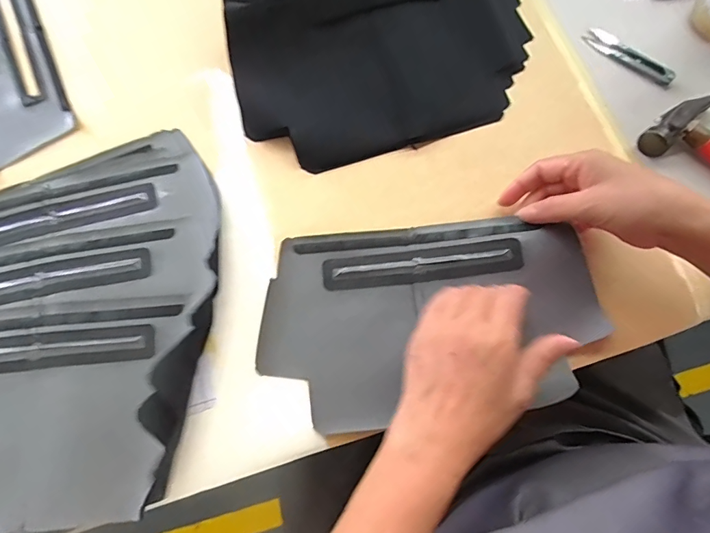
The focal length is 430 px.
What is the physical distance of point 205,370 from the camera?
0.363m

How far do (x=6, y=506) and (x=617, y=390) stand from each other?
582 mm

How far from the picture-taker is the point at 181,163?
0.422m

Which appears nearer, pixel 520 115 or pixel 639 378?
pixel 520 115

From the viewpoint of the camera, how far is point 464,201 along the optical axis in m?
0.424

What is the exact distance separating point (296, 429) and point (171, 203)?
235 millimetres

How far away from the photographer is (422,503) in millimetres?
265

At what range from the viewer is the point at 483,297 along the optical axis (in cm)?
32.0

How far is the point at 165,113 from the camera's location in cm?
43.8

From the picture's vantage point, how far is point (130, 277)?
37.9 centimetres

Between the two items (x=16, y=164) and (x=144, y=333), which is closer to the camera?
(x=144, y=333)

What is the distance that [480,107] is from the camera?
1.478 ft

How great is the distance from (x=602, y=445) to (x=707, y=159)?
0.970 feet

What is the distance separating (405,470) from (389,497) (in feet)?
0.061

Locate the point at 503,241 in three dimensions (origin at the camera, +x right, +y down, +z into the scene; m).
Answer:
(0.133, -0.022, 0.384)

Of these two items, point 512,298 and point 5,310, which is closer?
point 512,298

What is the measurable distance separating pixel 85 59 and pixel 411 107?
13.90 inches

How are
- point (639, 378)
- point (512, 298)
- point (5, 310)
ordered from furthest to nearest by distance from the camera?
1. point (639, 378)
2. point (5, 310)
3. point (512, 298)

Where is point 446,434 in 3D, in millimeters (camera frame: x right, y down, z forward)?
(59, 108, 278)

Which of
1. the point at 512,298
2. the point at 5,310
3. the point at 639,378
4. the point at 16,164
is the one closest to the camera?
the point at 512,298

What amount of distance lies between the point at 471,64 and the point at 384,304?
0.892ft

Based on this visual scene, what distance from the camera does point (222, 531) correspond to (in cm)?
99.6

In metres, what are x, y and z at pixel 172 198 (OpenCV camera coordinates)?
(-0.173, -0.064, 0.407)
